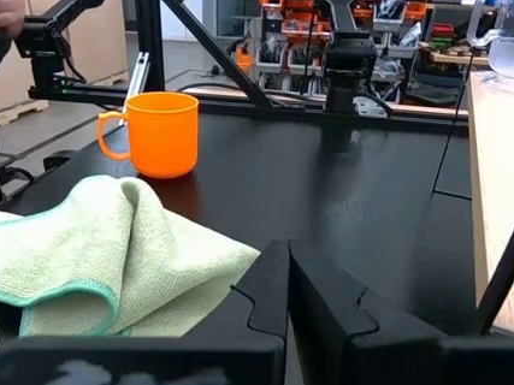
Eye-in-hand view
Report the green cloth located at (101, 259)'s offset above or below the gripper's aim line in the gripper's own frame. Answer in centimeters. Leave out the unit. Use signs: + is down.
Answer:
7.5
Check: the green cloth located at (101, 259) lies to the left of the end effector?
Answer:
yes
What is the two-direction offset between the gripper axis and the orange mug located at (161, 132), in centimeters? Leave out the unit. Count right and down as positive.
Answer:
(-10.9, 4.1)
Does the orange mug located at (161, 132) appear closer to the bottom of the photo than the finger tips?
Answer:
no
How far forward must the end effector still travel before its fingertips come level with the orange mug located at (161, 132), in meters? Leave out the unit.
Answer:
0.347
